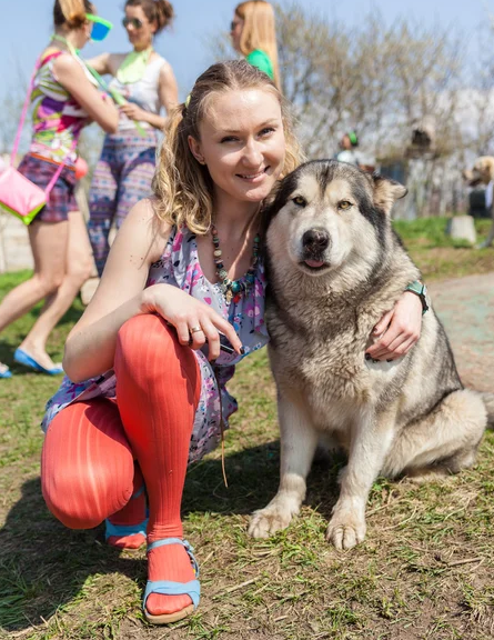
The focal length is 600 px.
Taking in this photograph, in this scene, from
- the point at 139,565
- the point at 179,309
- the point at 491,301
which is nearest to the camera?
the point at 179,309

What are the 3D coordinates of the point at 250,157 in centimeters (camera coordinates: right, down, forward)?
(1, -55, 203)

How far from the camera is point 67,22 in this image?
13.8 feet

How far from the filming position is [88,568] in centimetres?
208

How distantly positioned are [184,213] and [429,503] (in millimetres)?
1445

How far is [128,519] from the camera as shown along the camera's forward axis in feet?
7.39

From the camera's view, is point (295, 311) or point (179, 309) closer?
point (179, 309)

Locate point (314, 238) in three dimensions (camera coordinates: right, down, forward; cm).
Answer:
(23, -27, 203)

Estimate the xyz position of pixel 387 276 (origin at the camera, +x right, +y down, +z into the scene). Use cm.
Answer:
(53, -17, 228)

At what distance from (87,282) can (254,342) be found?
515cm

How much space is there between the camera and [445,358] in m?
2.63

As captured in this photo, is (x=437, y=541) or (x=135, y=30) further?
(x=135, y=30)

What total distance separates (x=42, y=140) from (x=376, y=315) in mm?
3114

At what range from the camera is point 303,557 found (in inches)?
80.5

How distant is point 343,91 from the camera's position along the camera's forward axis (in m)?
16.5

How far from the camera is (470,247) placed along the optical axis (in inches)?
331

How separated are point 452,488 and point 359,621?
958mm

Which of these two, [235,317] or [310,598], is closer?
[310,598]

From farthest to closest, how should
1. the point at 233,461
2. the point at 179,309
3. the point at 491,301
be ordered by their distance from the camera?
the point at 491,301
the point at 233,461
the point at 179,309

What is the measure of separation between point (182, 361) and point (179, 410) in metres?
0.15

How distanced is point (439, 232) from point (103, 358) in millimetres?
8407

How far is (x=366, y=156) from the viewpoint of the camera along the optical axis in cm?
1604

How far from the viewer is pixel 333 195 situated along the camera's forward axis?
7.11 ft
